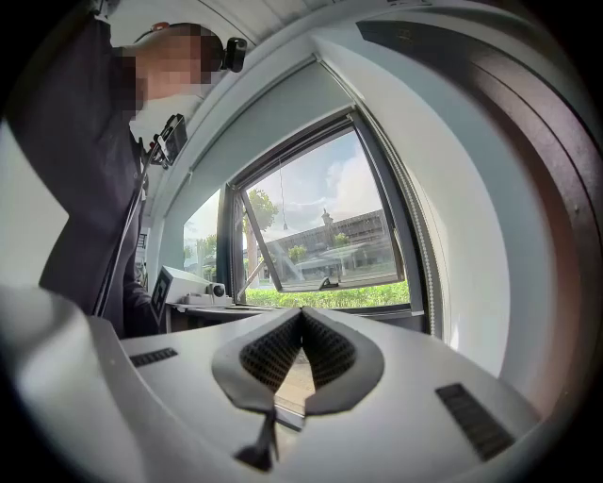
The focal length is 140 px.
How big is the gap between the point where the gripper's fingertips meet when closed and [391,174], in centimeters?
45.1

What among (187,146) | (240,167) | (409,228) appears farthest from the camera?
(187,146)

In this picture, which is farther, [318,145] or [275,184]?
[275,184]

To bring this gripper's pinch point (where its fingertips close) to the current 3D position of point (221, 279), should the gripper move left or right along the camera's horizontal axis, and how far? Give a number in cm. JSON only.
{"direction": "left", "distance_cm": 43.2}

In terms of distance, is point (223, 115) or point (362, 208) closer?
point (362, 208)

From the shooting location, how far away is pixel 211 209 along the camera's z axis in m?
0.917

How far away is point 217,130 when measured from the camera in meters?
1.031

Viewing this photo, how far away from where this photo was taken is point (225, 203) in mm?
807

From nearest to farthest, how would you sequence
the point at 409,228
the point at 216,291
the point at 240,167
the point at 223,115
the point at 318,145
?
the point at 216,291
the point at 409,228
the point at 318,145
the point at 240,167
the point at 223,115

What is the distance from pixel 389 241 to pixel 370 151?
0.402 m

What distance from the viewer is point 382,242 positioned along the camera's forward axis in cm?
61.7

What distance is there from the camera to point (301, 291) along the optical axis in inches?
32.42

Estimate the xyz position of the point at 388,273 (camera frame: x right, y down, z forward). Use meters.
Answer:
(0.415, 0.159, 0.614)

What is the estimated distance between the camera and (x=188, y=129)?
102.4cm

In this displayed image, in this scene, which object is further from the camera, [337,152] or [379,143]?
[337,152]

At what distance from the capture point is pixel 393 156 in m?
0.343

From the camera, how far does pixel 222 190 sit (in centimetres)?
83.3

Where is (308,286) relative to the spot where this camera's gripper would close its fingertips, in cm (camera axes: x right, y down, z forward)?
(4.4, 21.5, 69.1)

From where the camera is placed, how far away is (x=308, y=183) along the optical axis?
73.6 centimetres

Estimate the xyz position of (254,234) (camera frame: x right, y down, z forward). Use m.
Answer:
(-0.321, -0.037, 0.942)

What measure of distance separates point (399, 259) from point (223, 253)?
3.019 ft

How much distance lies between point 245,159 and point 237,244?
51.7cm

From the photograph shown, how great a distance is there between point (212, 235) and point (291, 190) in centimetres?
60.3

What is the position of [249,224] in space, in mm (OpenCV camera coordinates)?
(-356, -100, 923)

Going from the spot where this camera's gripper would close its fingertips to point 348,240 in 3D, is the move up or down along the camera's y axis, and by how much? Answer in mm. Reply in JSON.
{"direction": "up", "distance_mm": 52}

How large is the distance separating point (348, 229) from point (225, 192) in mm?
765

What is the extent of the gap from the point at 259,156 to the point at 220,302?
74.8cm
